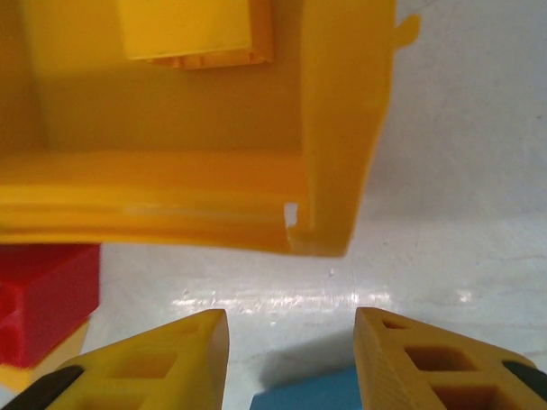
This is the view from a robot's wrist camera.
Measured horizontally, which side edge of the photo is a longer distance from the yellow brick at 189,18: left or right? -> right
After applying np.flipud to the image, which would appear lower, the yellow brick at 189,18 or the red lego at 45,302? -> the yellow brick
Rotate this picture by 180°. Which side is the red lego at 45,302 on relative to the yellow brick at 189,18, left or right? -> right
